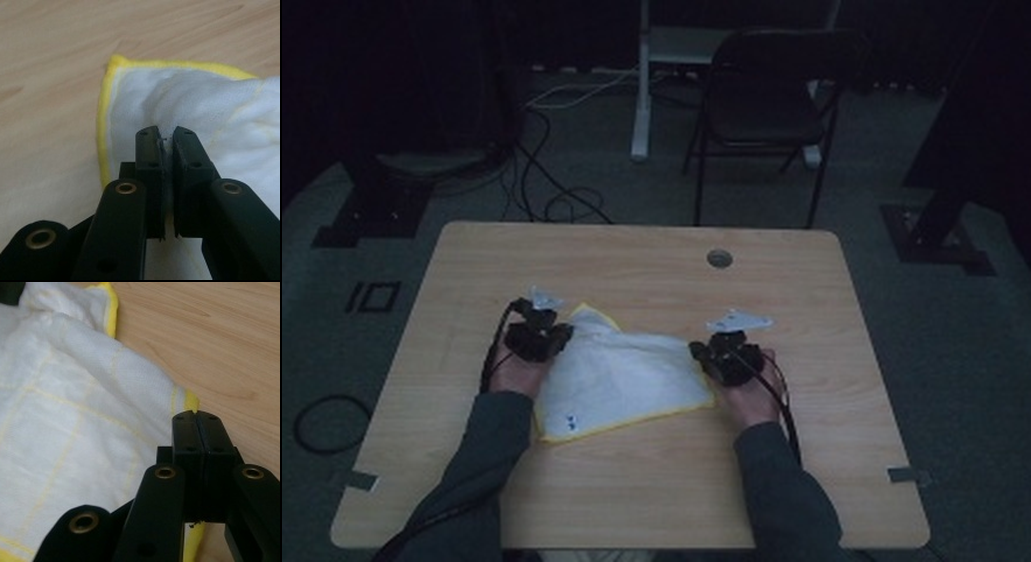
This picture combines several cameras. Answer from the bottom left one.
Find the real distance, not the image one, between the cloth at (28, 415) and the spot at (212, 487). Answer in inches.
5.6
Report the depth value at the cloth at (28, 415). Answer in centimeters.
18.0
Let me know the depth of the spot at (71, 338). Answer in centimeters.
18.3
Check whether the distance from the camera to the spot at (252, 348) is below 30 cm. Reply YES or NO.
YES.
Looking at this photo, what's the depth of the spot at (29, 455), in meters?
0.166
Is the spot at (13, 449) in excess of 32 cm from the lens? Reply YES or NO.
NO.
